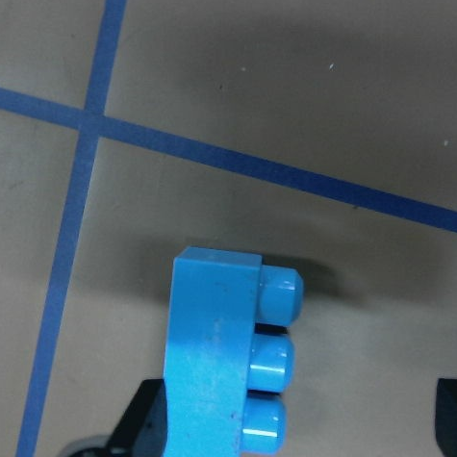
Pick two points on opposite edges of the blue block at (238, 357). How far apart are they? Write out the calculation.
True size ≈ 5.7 cm
Endpoints: (166, 350), (292, 363)
Size in the image = √((292 - 166)² + (363 - 350)²) = 127 px
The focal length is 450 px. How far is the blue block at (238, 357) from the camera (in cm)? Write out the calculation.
Distance = focal length · true size / size in the image = 450 · 5.7 / 127 = 20.2 cm
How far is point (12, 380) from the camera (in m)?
0.231
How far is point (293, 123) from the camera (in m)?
0.211
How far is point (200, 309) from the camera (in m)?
0.194
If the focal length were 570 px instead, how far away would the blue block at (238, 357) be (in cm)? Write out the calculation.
Distance = focal length · true size / size in the image = 570 · 5.7 / 127 = 25.6 cm
